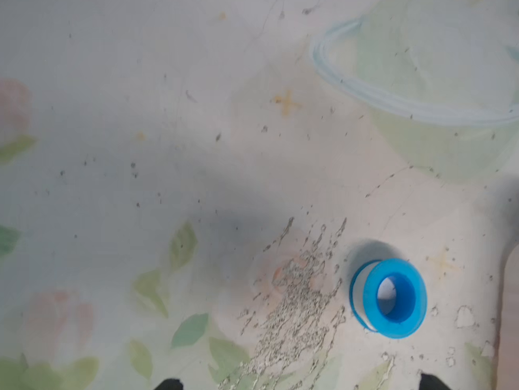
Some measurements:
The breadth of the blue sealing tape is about 6 cm.
